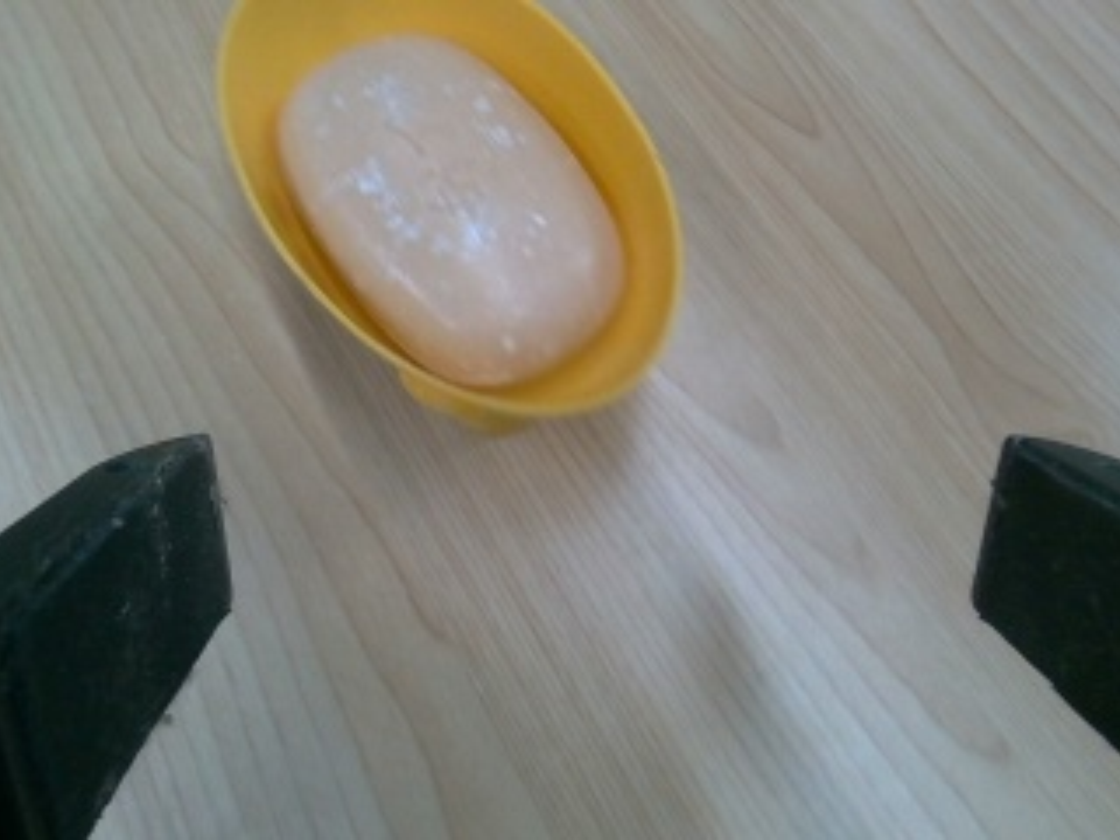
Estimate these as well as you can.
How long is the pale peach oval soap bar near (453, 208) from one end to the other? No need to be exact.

85 millimeters.

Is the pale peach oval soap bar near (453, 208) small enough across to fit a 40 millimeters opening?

Nope.

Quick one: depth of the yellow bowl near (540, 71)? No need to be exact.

178 millimeters.

